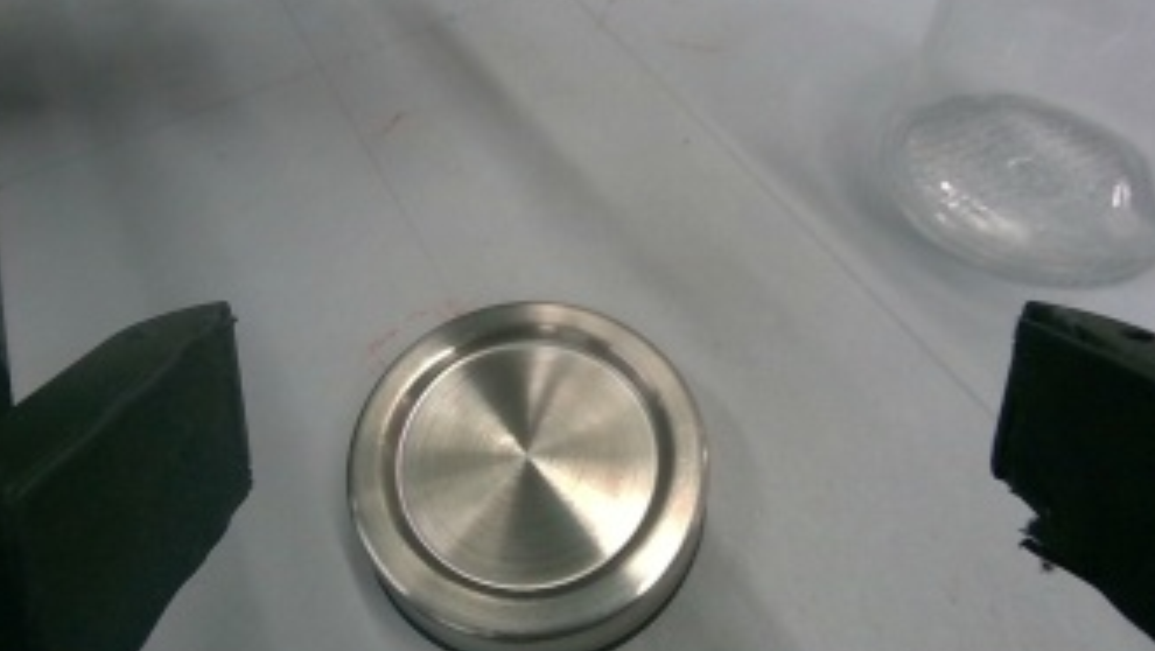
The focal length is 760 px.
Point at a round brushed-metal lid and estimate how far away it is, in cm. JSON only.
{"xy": [526, 456], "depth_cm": 15.1}
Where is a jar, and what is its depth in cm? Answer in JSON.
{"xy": [1093, 110], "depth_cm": 16.2}
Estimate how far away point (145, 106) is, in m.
0.25
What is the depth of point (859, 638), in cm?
14.4
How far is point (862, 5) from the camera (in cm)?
26.1
